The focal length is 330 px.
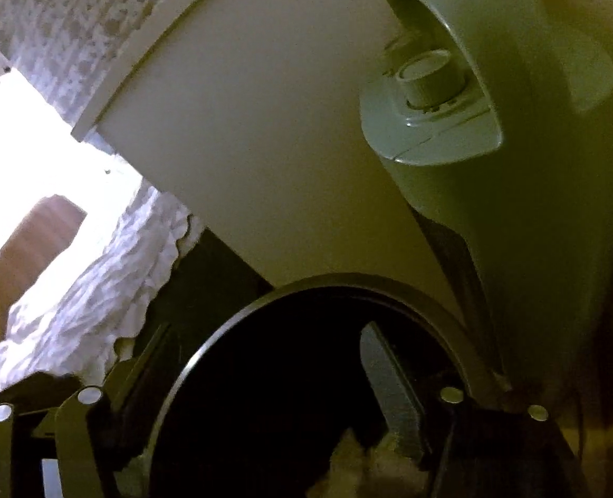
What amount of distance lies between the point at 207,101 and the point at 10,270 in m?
2.526

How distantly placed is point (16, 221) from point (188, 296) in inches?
93.35

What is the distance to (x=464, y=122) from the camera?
12.9 centimetres

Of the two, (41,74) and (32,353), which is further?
(41,74)

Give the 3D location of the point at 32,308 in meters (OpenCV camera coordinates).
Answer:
(-1.685, 0.380, 1.480)

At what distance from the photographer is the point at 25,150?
1857 millimetres

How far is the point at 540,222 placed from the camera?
0.128 meters

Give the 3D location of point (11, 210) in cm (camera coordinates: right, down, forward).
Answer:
(-240.7, -33.2, 185.7)

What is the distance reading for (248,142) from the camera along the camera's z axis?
37.2 centimetres

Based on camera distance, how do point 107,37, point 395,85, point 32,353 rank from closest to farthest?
point 395,85, point 32,353, point 107,37

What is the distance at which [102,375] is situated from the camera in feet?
1.736

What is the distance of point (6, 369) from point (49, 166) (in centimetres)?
165.3

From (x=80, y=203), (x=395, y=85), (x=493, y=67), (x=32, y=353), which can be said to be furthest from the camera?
(x=80, y=203)

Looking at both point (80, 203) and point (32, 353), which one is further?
point (80, 203)

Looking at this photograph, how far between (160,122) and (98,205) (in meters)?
2.433

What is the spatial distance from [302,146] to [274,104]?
0.196 feet

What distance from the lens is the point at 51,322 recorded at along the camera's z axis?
3.864ft

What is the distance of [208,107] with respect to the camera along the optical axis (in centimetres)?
34.1

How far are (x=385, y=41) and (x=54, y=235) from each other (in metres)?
2.795

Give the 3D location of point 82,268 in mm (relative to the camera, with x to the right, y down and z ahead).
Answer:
(-1207, 105, 1471)

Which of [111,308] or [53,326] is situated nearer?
[111,308]

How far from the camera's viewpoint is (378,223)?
431mm

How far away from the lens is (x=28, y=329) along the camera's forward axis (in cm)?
137.9
